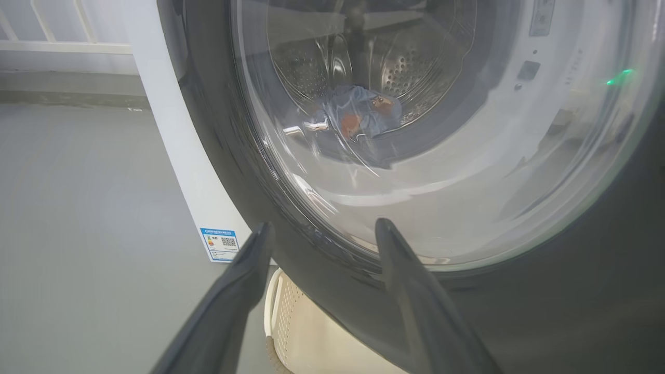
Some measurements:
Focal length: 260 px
closest to lens, the spot at (x=196, y=178) or the spot at (x=180, y=258) = spot at (x=196, y=178)
closest to lens, the spot at (x=87, y=167) or the spot at (x=91, y=218) = spot at (x=91, y=218)
closest to lens, the spot at (x=109, y=344) or the spot at (x=189, y=267) = spot at (x=109, y=344)
direct distance the spot at (x=87, y=167)–the spot at (x=196, y=178) (cm) = 60
the spot at (x=91, y=218) distance from the spot at (x=180, y=258) (cm) = 26
